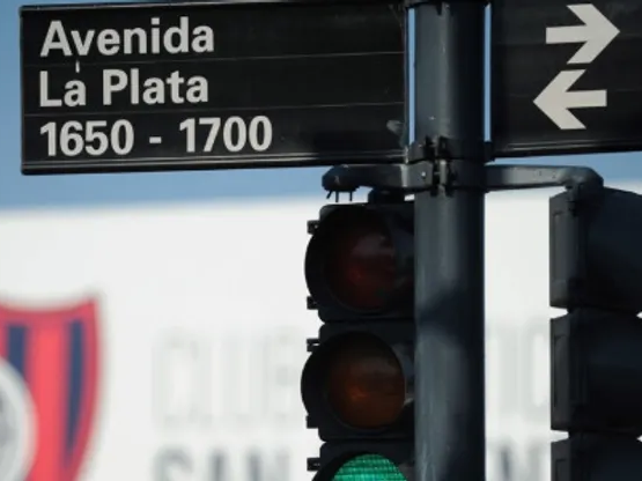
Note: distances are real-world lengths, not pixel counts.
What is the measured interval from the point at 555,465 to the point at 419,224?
0.70 metres

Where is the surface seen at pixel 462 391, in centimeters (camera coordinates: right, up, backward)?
(34, -36, -1095)

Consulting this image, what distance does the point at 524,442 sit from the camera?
3122 cm

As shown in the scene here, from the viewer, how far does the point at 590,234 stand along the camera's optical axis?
35.7 ft

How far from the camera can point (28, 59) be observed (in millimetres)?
12298

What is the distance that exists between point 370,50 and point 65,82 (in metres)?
0.90

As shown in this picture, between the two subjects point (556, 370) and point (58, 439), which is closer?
point (556, 370)

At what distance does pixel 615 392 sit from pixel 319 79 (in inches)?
65.4

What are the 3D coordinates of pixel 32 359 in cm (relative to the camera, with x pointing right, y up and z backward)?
(-212, -87, -3376)

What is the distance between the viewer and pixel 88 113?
40.2ft

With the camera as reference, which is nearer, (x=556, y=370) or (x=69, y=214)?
(x=556, y=370)

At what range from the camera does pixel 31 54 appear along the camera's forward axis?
40.4ft

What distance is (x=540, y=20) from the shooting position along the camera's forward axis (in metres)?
11.4

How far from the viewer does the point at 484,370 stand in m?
11.1

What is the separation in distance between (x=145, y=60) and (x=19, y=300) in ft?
71.1

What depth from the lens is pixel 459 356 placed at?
1098 centimetres

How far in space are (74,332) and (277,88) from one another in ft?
70.2

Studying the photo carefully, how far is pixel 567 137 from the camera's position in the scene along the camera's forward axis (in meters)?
11.4

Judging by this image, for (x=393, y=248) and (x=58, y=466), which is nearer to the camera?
(x=393, y=248)

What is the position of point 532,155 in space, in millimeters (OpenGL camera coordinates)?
(527, 212, -11427)

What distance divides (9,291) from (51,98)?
21644 mm
